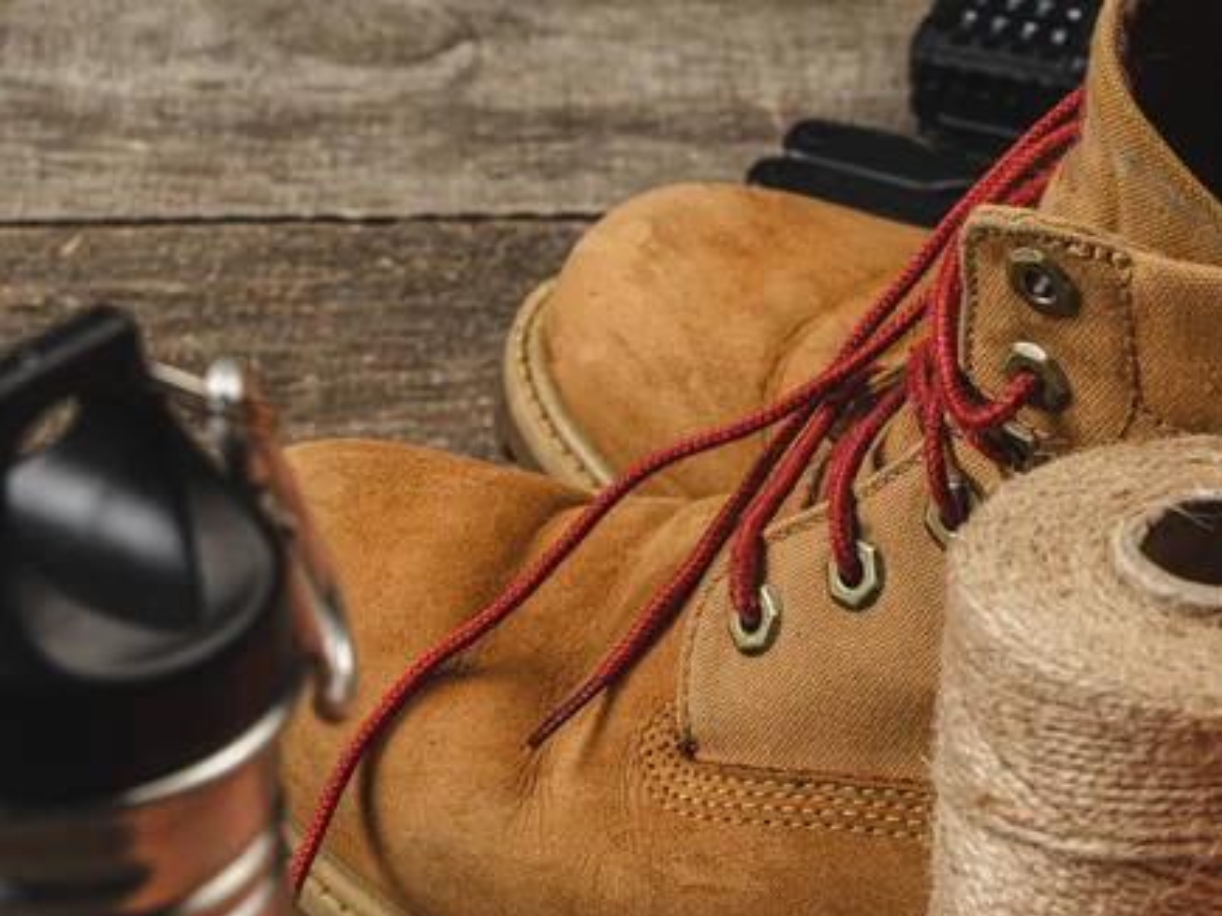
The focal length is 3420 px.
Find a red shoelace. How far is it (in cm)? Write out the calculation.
Position in the image: (787, 462)
Endpoints: (293, 866), (1080, 125)
Apparent size = √((1080 - 293)² + (866 - 125)²) = 1081 px
True size ≈ 21.1 cm
Depth = focal length × true size / apparent size = 3420 × 21.1 / 1081 = 66.8 cm
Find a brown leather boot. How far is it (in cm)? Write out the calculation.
Position in the image: (684, 330)
Endpoints: (504, 436), (897, 223)
Apparent size = √((897 - 504)² + (436 - 223)²) = 447 px
True size ≈ 10.5 cm
Depth = focal length × true size / apparent size = 3420 × 10.5 / 447 = 80.3 cm
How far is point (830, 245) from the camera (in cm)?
81.2
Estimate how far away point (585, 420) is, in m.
0.802
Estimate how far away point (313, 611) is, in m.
0.452
